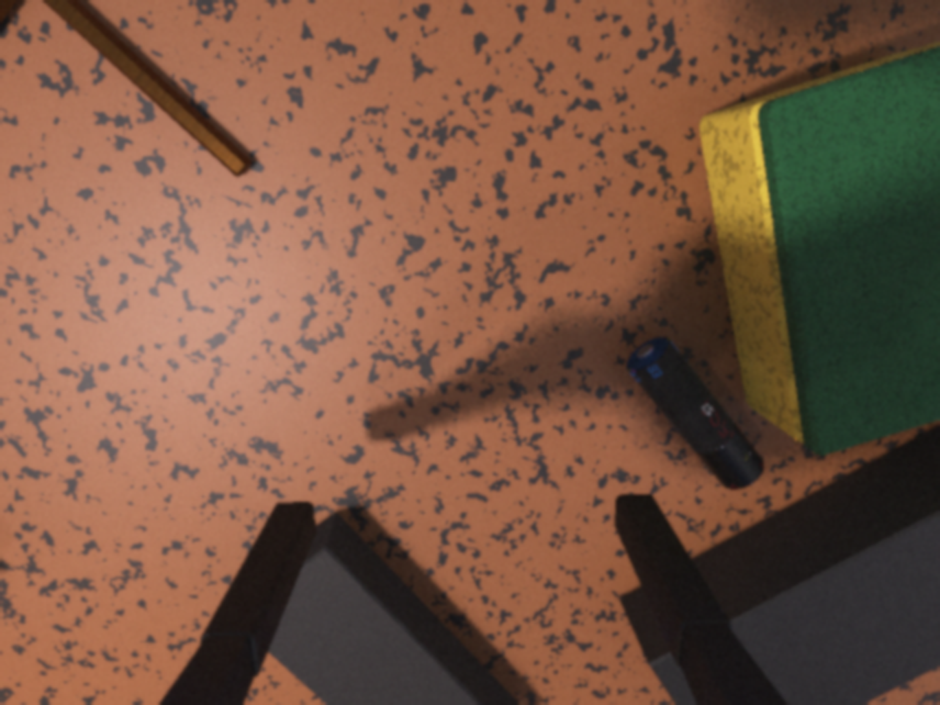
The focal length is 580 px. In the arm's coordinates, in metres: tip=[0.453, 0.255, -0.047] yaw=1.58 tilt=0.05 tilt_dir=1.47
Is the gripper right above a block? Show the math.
Block: at (371, 634)
Where the gripper would land: (457, 438)
Error right in the picture ≈ -0.026 m
Error up in the picture ≈ -0.052 m
Picture right, in the arm's axes = (cos(yaw), sin(yaw)) = (cos(1.58), sin(1.58)) = (-0.009, 1.000)
Picture up, in the arm's axes = (-sin(yaw), cos(yaw)) = (-1.000, -0.009)
Move = error right · picture right + error up · picture up = -0.026 · (-0.009, 1.000) + (-0.052) · (-1.000, -0.009) = (0.052, -0.026) m
New position = tip + move = (0.453, 0.255) + (0.052, -0.026) = (0.505, 0.229) m
Length of the move = √(0.052² + (-0.026)²) = 0.058 m
Lined up (within 0.02 m)? 0.058 ≥ 0.02, so no
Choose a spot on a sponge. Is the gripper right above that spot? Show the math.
Sponge: at (834, 248)
Where the gripper would land: (457, 438)
Error right in the picture ≈ 0.083 m
Error up in the picture ≈ 0.058 m
Picture right, in the arm's axes = (cos(yaw), sin(yaw)) = (cos(1.58), sin(1.58)) = (-0.009, 1.000)
Picture up, in the arm's axes = (-sin(yaw), cos(yaw)) = (-1.000, -0.009)
Move = error right · picture right + error up · picture up = 0.083 · (-0.009, 1.000) + 0.058 · (-1.000, -0.009) = (-0.059, 0.082) m
New position = tip + move = (0.453, 0.255) + (-0.059, 0.082) = (0.394, 0.337) m
Length of the move = √((-0.059)² + 0.082²) = 0.101 m
Lined up (within 0.02 m)? 0.101 ≥ 0.02, so no
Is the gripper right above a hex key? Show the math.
Hex key: at (145, 81)
Where the gripper would land: (457, 438)
Error right in the picture ≈ -0.071 m
Error up in the picture ≈ 0.096 m
Picture right, in the arm's axes = (cos(yaw), sin(yaw)) = (cos(1.58), sin(1.58)) = (-0.009, 1.000)
Picture up, in the arm's axes = (-sin(yaw), cos(yaw)) = (-1.000, -0.009)
Move = error right · picture right + error up · picture up = -0.071 · (-0.009, 1.000) + 0.096 · (-1.000, -0.009) = (-0.095, -0.072) m
New position = tip + move = (0.453, 0.255) + (-0.095, -0.072) = (0.358, 0.183) m
Length of the move = √((-0.095)² + (-0.072)²) = 0.119 m
Lined up (within 0.02 m)? 0.119 ≥ 0.02, so no
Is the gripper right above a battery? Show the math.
Battery: at (694, 414)
Where the gripper would land: (457, 438)
Error right in the picture ≈ 0.065 m
Error up in the picture ≈ 0.011 m
Picture right, in the arm's axes = (cos(yaw), sin(yaw)) = (cos(1.58), sin(1.58)) = (-0.009, 1.000)
Picture up, in the arm's axes = (-sin(yaw), cos(yaw)) = (-1.000, -0.009)
Move = error right · picture right + error up · picture up = 0.065 · (-0.009, 1.000) + 0.011 · (-1.000, -0.009) = (-0.012, 0.065) m
New position = tip + move = (0.453, 0.255) + (-0.012, 0.065) = (0.441, 0.320) m
Length of the move = √((-0.012)² + 0.065²) = 0.066 m
Lined up (within 0.02 m)? 0.066 ≥ 0.02, so no
